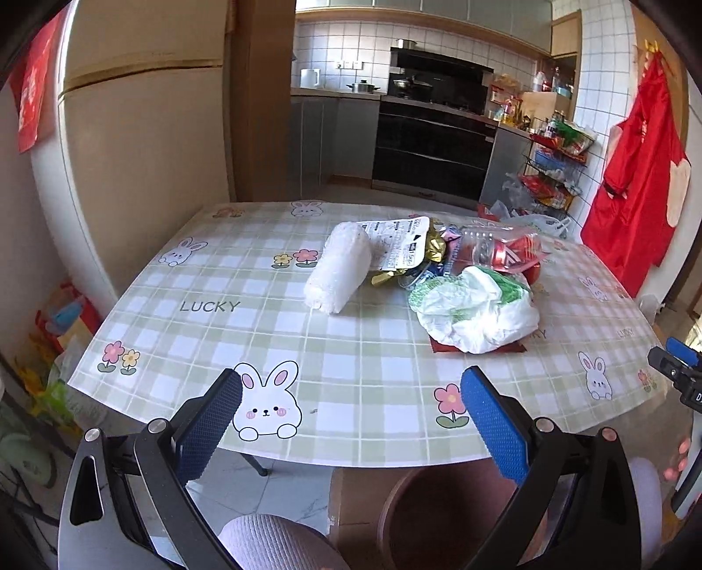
Q: Judge whether the point at (x=148, y=340) lies more than 17 cm away from the camera. True or false?
A: true
Q: Depth to the point at (x=379, y=146), please.
A: approx. 187.4 cm
Q: Which is closer to the camera if you compare the point at (x=230, y=298) and the point at (x=462, y=151)?
A: the point at (x=230, y=298)
Q: Tell me if the point at (x=508, y=219) is farther away than the point at (x=300, y=418). True or false?
A: true
Q: Estimate the real-world distance between the point at (x=230, y=298) and the point at (x=508, y=219).
A: approx. 154.9 cm
Q: Can you measure the point at (x=462, y=151) to the point at (x=148, y=340)?
A: approx. 217.4 cm
